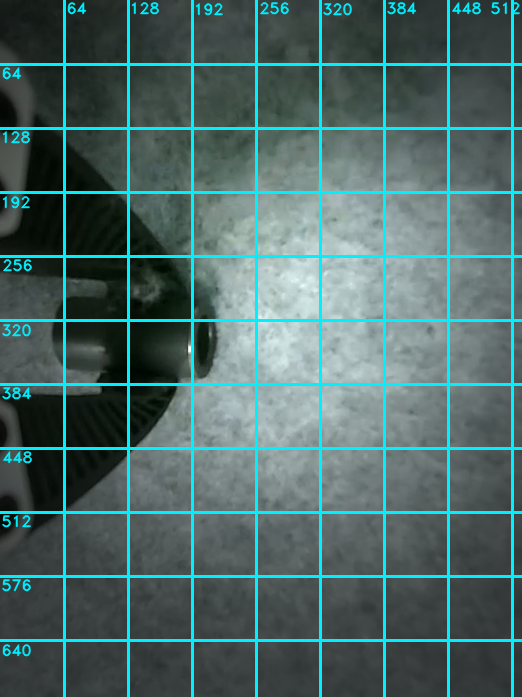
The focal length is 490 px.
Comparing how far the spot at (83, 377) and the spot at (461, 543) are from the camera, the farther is the spot at (83, 377).
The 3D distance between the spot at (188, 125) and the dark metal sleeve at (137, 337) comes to 5.6 cm.
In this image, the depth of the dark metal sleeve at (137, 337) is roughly 10.6 cm.
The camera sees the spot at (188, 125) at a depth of 12.2 cm.
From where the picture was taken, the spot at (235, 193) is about 11.7 cm away.
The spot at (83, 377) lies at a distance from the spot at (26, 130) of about 6.1 cm.
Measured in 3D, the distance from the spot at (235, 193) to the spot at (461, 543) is 9.1 cm.
